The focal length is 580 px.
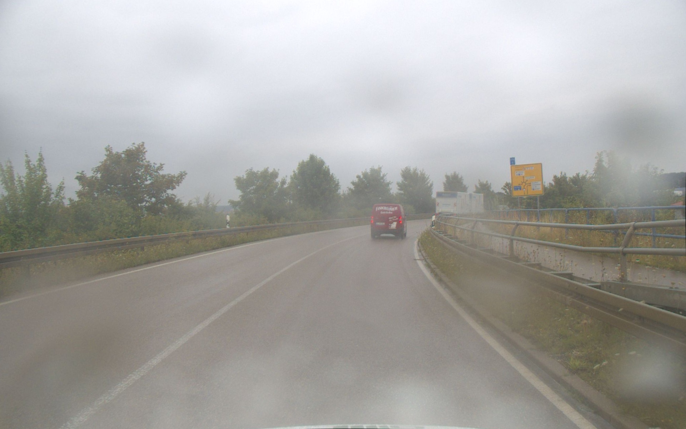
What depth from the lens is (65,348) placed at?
6314mm

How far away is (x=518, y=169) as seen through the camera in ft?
235

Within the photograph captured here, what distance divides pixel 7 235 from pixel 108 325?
1411 centimetres

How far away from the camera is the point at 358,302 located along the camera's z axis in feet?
32.4

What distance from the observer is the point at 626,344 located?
222 inches

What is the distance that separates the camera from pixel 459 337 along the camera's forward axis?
7187 mm

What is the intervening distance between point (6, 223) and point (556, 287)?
1817 centimetres

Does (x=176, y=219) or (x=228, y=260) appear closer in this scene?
(x=228, y=260)

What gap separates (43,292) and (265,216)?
30314 mm

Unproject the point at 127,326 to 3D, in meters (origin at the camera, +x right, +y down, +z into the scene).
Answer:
(-2.92, 1.45, 7.59)

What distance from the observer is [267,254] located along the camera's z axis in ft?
66.6

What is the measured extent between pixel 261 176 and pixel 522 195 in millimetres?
38986

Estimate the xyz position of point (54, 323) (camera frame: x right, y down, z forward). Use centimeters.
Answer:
(-403, 146, 789)

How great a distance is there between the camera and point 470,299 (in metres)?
9.70

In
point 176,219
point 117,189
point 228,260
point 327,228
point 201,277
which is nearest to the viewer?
point 201,277

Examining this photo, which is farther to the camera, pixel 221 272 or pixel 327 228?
pixel 327 228

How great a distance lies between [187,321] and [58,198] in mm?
15638

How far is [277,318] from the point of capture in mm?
8128

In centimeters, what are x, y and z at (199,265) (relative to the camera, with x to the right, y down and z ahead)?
(-425, 147, 1647)

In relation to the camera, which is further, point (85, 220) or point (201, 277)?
point (85, 220)

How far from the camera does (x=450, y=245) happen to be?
55.3 ft

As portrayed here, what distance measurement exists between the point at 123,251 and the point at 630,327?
14.0 meters

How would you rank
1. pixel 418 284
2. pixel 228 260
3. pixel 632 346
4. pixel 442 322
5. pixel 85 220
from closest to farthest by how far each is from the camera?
pixel 632 346 < pixel 442 322 < pixel 418 284 < pixel 228 260 < pixel 85 220
